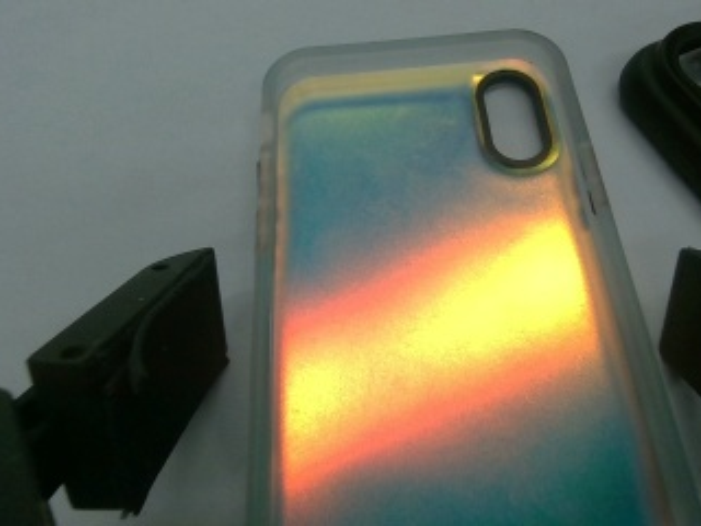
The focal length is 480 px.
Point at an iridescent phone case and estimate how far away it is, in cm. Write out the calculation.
Location: (443, 305)
Endpoints: (257, 278), (629, 278)
Size in the image = 629 - 257 = 372 px
True size: about 8.1 cm
Distance = focal length * true size / size in the image = 480 * 8.1 / 372 = 10.5 cm
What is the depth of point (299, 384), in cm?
9.5
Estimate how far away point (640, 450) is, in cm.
8.9
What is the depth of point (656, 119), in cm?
11.3
